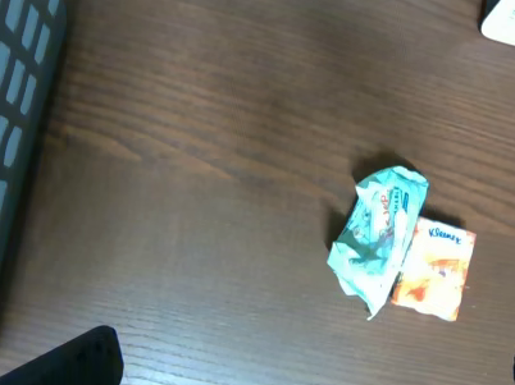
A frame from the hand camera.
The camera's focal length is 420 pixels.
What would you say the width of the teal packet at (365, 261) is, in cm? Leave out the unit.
4.8
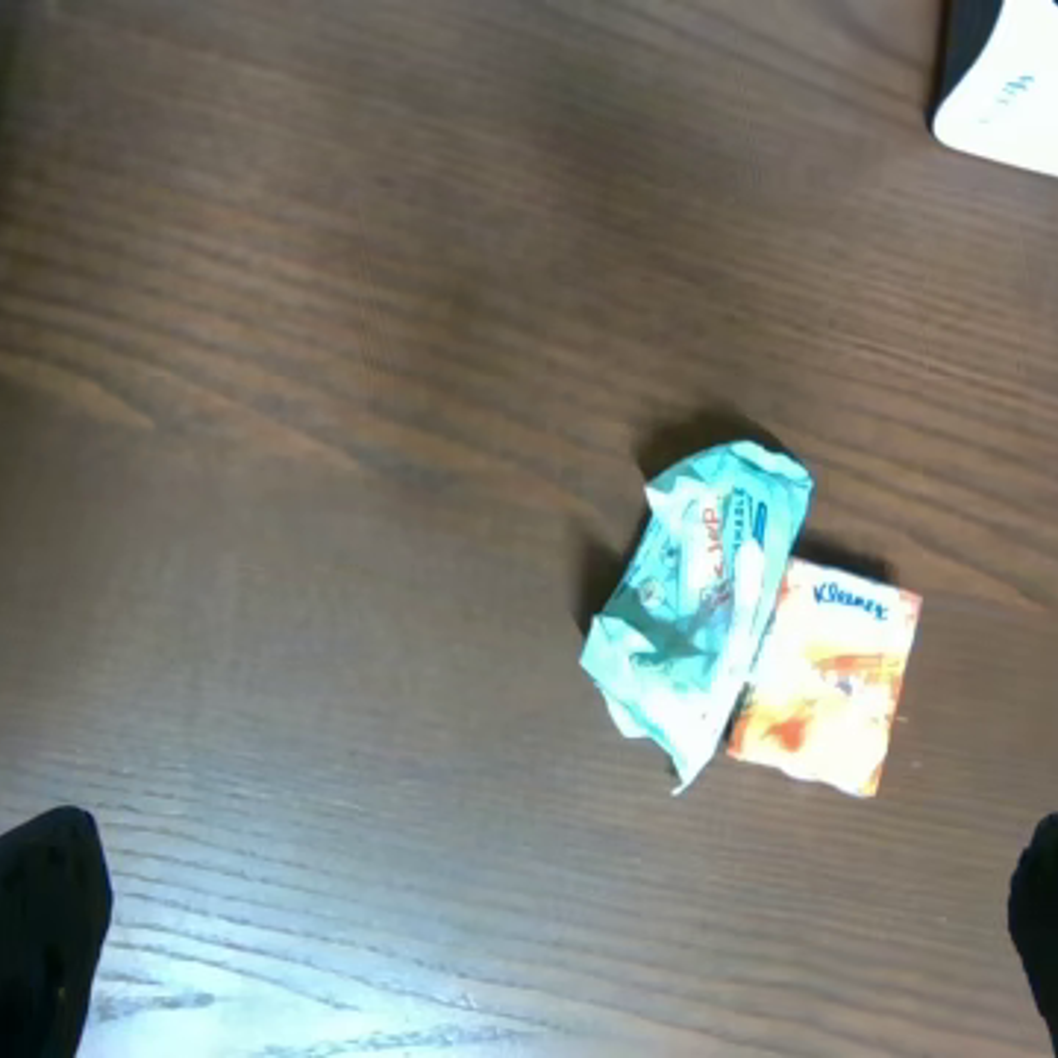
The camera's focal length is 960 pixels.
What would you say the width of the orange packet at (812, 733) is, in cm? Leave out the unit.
5.0
